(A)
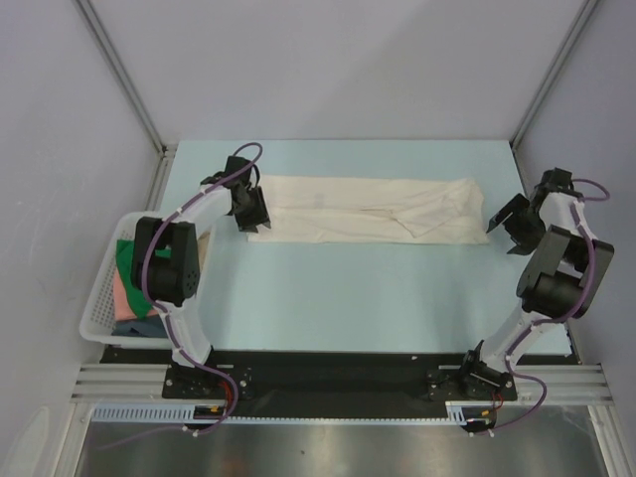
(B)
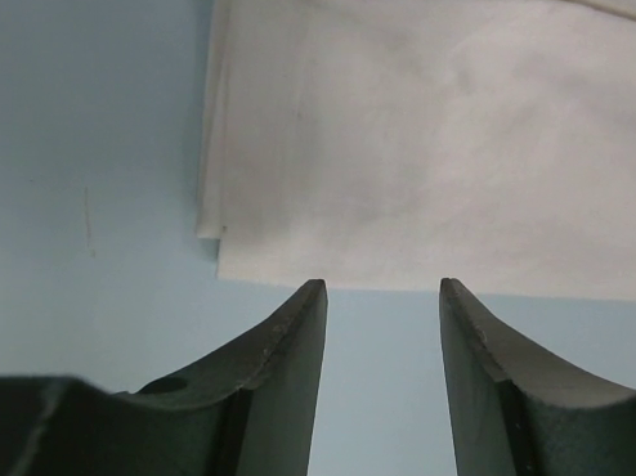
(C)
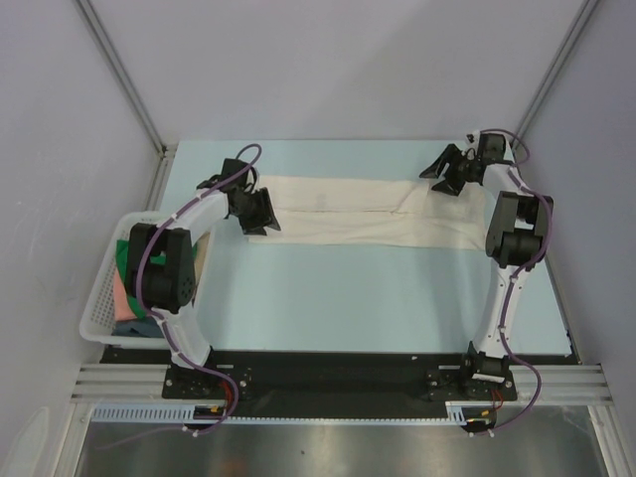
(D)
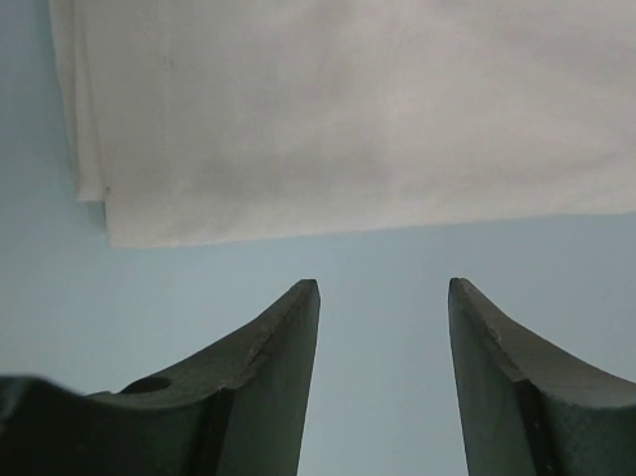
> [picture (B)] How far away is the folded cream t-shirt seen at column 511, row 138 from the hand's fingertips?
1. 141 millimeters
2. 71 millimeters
2. 71 millimeters
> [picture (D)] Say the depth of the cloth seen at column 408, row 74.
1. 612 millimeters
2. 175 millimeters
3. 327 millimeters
2. 175 millimeters
